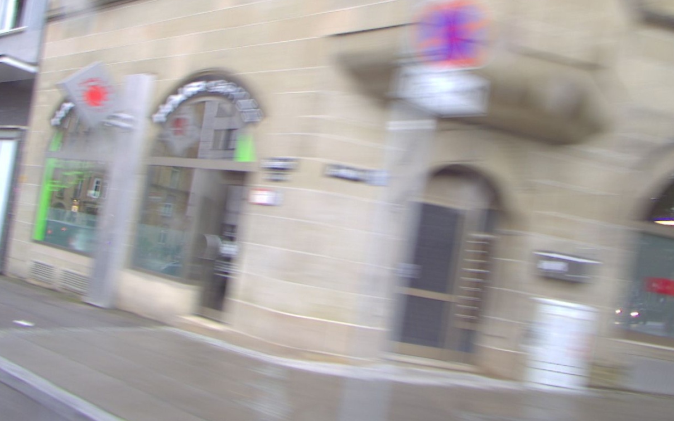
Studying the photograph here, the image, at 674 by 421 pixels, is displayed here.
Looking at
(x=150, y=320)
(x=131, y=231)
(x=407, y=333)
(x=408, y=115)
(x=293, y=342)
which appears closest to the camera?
(x=408, y=115)

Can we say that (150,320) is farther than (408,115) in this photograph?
Yes

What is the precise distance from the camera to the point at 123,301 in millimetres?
9150

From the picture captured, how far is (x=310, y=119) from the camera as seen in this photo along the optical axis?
7.19 m

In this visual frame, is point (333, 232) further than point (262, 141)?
No

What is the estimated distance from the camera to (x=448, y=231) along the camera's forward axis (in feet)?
24.6

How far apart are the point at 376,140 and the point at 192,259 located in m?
3.36

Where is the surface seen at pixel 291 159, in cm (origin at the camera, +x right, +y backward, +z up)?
(-58, -727, 63)

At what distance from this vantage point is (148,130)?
944cm

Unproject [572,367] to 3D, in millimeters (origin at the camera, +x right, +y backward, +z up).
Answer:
(3007, -6775, -1923)

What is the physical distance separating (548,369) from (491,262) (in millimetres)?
1556

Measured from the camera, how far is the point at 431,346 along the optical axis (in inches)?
290

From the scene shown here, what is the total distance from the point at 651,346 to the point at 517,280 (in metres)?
2.28

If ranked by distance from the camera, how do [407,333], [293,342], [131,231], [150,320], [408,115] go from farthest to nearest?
[131,231]
[150,320]
[407,333]
[293,342]
[408,115]

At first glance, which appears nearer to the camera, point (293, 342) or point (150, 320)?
point (293, 342)

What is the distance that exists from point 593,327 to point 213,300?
5596mm

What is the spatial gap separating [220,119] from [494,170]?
4.07 m

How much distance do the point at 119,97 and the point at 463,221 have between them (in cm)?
595

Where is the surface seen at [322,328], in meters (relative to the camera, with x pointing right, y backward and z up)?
(-0.18, -6.88, -1.44)

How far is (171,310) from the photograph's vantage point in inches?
327

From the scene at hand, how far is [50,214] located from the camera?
11.2m

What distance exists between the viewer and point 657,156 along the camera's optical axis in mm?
7369

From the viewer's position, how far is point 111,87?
9.29m
